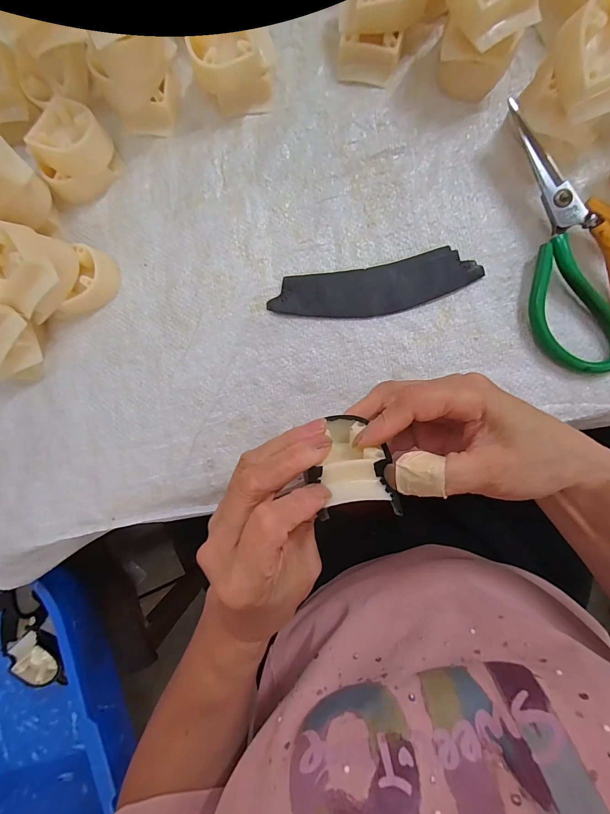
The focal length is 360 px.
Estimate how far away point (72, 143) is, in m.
0.271
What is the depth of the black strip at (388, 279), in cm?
27.8
